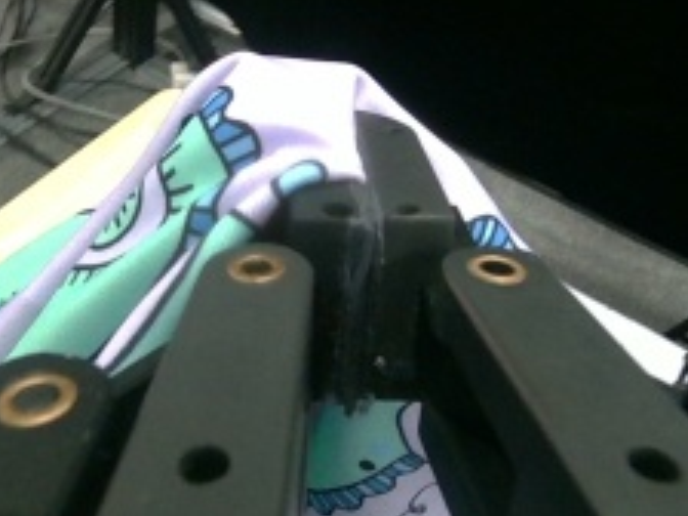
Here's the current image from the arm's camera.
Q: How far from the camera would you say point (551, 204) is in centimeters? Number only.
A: 157
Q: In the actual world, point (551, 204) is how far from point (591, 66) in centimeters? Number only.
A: 34
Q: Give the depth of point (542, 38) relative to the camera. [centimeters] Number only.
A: 136
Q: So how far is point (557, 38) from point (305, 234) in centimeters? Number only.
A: 139
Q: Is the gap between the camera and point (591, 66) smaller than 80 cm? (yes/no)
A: no
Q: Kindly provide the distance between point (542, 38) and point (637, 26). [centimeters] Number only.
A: 17
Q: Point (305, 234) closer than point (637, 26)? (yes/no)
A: yes
